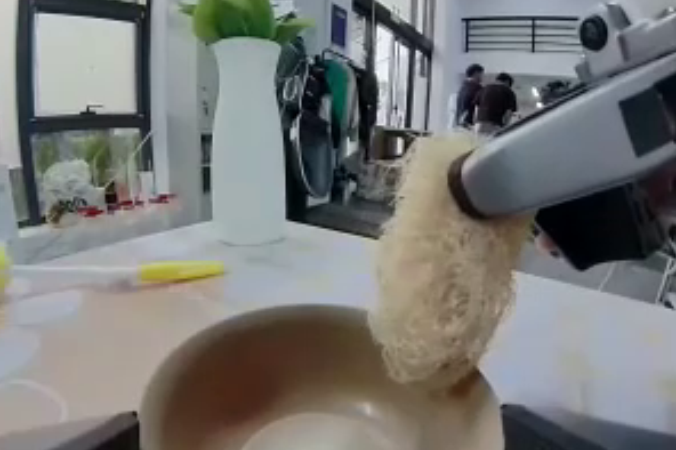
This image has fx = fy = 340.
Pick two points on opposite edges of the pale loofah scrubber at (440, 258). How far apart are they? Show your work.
True size ≈ 5.5 cm
Opposite edges: (377, 240), (516, 280)
Size in the image = √((516 − 377)² + (280 − 240)²) = 145 px
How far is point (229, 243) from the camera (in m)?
0.402
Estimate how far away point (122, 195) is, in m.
2.327
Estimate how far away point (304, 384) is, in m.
0.153
